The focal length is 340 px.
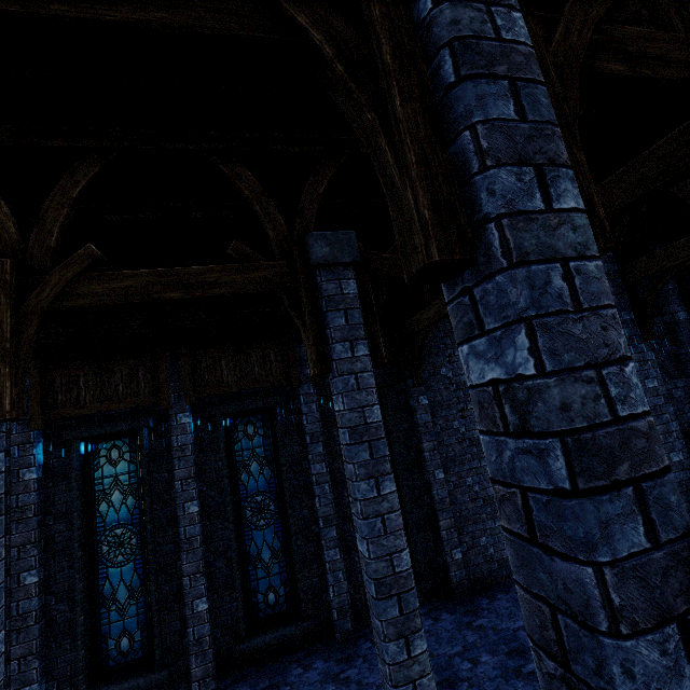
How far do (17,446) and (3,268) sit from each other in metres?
5.51

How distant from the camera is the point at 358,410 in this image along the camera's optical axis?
412cm

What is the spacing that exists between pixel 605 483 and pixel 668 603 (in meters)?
0.40

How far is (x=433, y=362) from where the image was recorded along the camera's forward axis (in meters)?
9.79

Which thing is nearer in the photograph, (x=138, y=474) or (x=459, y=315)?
(x=459, y=315)

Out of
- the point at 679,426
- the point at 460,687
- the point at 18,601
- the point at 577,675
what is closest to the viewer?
the point at 577,675

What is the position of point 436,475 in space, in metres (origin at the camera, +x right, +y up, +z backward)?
(2.38, -3.42, -9.01)

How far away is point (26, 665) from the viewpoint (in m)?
6.41

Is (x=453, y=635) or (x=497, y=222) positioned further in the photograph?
(x=453, y=635)

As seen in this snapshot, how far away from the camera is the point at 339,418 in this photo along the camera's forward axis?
427cm

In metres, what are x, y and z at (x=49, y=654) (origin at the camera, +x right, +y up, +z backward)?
(-5.76, -6.04, -6.72)

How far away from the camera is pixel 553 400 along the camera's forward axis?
1.19 metres

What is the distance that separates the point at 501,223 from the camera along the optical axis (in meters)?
1.31

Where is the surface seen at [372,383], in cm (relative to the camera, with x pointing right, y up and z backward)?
(34, -47, -424)

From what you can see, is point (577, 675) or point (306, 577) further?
point (306, 577)

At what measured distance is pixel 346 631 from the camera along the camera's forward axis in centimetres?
775

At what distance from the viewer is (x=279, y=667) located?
726 centimetres

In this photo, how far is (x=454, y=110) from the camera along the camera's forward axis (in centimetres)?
144

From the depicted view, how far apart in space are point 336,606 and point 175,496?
14.5 ft

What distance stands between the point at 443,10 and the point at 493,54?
291mm

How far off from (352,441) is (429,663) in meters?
2.45

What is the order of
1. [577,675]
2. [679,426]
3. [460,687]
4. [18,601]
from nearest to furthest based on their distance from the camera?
[577,675] < [460,687] < [18,601] < [679,426]

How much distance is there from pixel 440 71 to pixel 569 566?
198 centimetres
